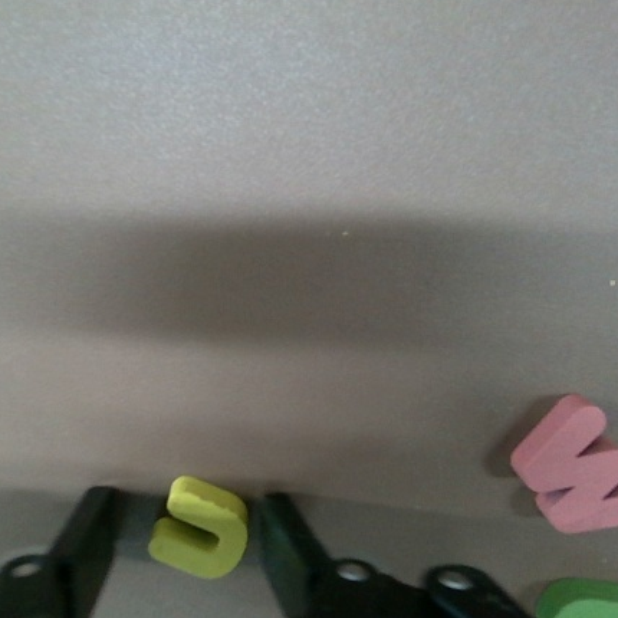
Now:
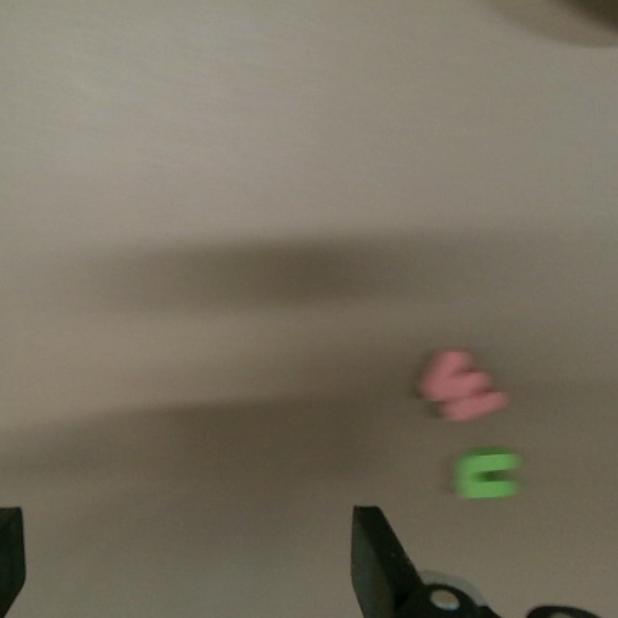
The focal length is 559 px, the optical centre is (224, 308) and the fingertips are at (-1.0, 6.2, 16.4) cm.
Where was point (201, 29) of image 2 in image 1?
out of view
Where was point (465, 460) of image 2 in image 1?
[560, 604]
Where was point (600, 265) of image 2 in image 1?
out of view
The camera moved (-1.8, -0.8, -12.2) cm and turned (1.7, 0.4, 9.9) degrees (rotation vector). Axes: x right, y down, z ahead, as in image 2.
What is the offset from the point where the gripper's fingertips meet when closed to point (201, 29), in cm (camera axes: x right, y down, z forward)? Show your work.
In image 1: out of view, so can't triangulate
Depth ≈ 22.8 cm
Right of the camera = (x - centre x) * depth / focal length = (201 - 224) * 22.8 / 559 = -0.9 cm
Down from the camera = (y - centre y) * depth / focal length = (29 - 308) * 22.8 / 559 = -11.4 cm
From the fingertips = (right, down, depth) - fingertips = (-0.9, -11.4, 22.8) - (-1.0, 6.2, 16.4) = (0.1, -17.6, 6.4) cm
Between the fingers? no
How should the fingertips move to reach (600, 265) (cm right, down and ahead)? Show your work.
In image 1: out of view, so can't triangulate
Depth ≈ 25.0 cm
Right of the camera ≈ 17.0 cm
Down from the camera ≈ -1.9 cm
From the fingertips = (right, down, depth) - fingertips = (17.0, -1.9, 25.0) - (-1.0, 6.2, 16.4) = (18.0, -8.1, 8.6) cm
Between the fingers? no
